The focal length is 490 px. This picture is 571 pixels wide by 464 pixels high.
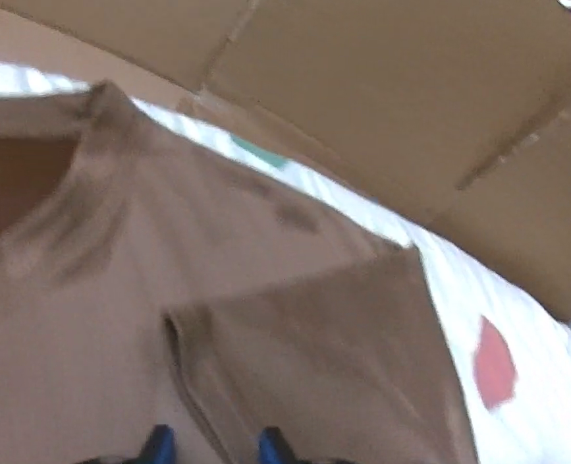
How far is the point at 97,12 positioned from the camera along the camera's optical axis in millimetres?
319

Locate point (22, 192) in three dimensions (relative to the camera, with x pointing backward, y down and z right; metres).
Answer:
(-0.169, -0.019, -0.101)

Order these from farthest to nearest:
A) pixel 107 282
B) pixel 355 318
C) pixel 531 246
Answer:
pixel 531 246
pixel 355 318
pixel 107 282

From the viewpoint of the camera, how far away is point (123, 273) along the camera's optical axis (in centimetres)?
17.6

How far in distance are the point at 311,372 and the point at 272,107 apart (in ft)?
0.757

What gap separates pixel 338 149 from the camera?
1.274 ft

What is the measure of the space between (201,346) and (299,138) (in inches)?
8.76

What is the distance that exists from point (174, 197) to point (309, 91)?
0.189m

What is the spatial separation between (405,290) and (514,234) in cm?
20.1

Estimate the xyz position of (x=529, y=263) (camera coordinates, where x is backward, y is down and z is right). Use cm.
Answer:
(-44.1, 2.1, 24.5)

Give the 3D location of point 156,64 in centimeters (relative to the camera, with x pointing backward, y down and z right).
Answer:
(-34.1, -12.9, -9.2)

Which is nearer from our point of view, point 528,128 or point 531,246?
point 528,128

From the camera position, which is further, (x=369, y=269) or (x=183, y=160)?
(x=369, y=269)

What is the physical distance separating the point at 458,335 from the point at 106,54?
1.030 feet

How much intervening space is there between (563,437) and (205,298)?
1.085 ft

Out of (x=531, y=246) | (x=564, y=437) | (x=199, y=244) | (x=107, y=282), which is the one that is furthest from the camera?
(x=531, y=246)

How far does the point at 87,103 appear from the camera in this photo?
0.213m

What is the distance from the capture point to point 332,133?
0.381 meters

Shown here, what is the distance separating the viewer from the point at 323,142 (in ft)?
1.255

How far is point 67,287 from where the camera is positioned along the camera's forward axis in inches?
6.26

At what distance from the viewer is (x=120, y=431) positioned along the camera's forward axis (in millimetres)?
140

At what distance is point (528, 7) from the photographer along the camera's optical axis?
29.4 cm

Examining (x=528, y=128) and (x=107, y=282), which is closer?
(x=107, y=282)
